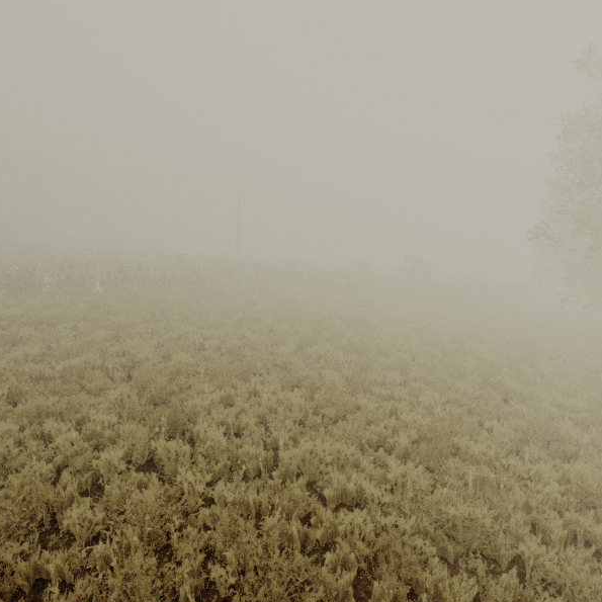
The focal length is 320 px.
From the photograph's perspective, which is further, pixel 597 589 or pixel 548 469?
pixel 548 469

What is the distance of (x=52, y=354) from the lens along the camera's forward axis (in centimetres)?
897

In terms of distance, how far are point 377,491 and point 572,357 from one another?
1279 centimetres

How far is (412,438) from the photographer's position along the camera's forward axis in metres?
6.51

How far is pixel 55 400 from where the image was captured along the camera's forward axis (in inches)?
245

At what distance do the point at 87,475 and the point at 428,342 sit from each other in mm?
12511

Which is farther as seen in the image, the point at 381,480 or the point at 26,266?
the point at 26,266

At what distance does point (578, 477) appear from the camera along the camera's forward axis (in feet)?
18.0

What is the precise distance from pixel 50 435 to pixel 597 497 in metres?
9.45

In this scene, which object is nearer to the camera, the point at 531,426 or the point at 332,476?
the point at 332,476

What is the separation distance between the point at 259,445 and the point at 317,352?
17.1 ft

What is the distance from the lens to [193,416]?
664 centimetres

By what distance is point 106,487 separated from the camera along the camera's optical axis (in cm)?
454

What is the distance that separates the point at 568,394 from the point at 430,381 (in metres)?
4.73

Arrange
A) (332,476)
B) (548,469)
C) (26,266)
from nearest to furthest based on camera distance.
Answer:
(332,476) → (548,469) → (26,266)

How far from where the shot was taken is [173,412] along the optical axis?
6.22 m

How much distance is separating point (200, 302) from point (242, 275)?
32.6ft

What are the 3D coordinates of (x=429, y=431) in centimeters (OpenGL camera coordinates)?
(279, -285, -699)

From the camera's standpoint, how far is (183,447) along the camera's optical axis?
5154mm

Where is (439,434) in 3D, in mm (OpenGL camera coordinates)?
(3009, -2906, -6981)

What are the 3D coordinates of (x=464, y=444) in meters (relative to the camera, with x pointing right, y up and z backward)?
(3.10, -2.72, -6.07)

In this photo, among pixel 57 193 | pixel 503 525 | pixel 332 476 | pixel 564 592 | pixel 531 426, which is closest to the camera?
pixel 564 592
